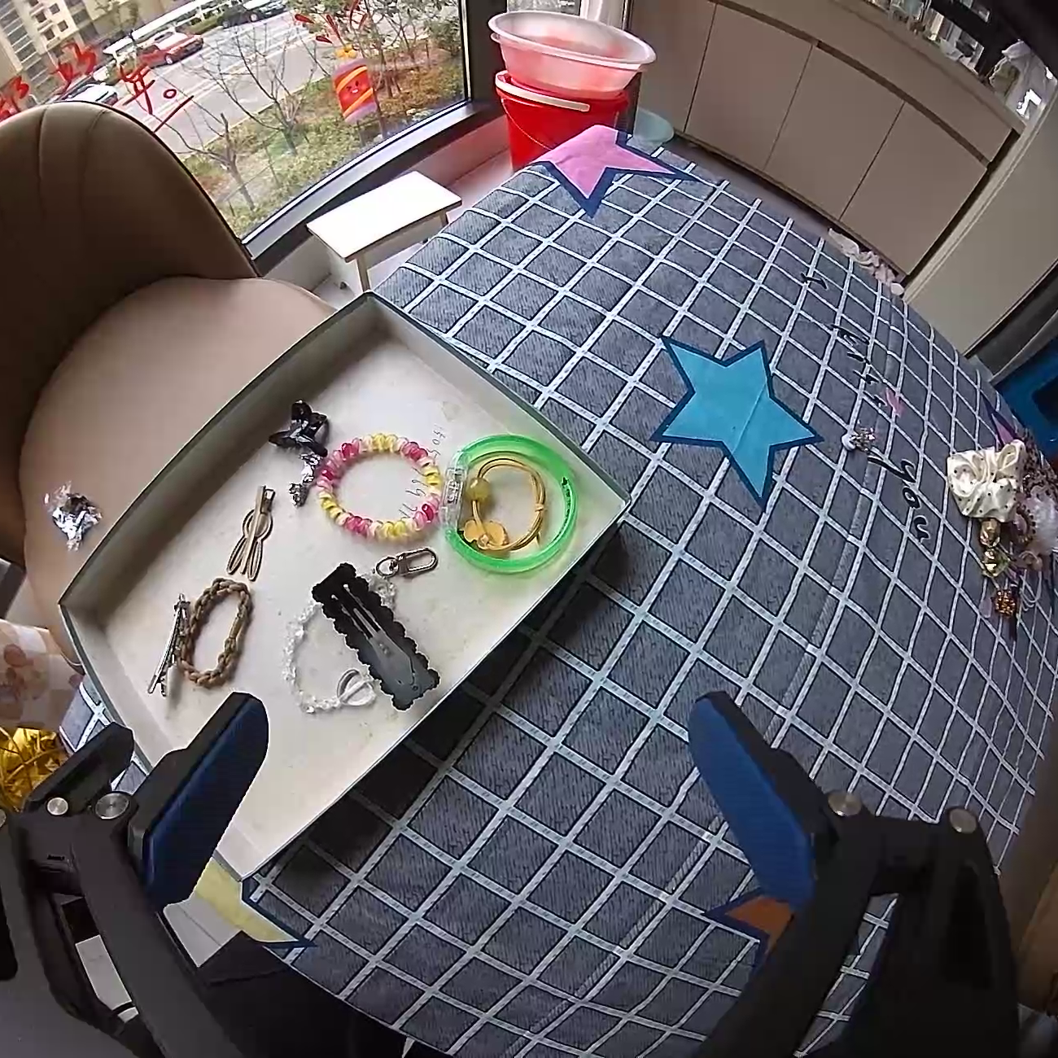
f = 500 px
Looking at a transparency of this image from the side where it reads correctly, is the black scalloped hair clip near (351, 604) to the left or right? left
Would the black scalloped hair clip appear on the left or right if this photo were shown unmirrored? left
